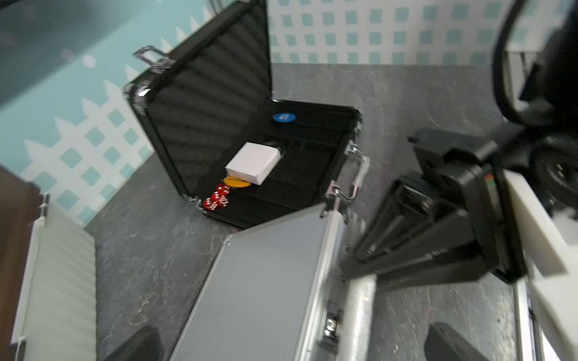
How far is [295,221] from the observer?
0.953 ft

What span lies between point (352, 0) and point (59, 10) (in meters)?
0.604

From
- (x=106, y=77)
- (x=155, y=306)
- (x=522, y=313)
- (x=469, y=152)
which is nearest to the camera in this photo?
(x=469, y=152)

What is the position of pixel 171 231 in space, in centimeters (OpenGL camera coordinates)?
(-21.0, -8.7, -48.9)

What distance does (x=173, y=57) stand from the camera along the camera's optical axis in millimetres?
338

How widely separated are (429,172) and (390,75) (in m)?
0.543

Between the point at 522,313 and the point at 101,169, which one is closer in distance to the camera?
the point at 522,313

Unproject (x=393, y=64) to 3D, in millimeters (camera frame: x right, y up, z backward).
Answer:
(261, 269, -680)

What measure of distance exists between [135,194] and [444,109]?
0.652 m

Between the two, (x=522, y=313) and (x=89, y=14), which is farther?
(x=89, y=14)

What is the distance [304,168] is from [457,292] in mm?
287

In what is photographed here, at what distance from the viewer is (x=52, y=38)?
0.499 m

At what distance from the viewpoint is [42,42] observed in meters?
0.489

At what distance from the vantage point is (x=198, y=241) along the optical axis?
46.2cm

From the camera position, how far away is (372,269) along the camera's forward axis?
0.553 ft

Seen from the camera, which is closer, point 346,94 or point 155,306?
point 155,306

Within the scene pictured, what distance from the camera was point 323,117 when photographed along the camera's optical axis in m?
0.567

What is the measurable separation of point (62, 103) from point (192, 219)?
1.070 feet

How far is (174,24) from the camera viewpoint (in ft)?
2.347

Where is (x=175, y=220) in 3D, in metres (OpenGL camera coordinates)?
(-0.210, -0.070, -0.504)

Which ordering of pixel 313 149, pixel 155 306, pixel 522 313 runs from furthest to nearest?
1. pixel 313 149
2. pixel 155 306
3. pixel 522 313

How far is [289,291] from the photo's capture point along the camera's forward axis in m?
0.225

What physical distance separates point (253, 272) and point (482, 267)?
0.204 meters
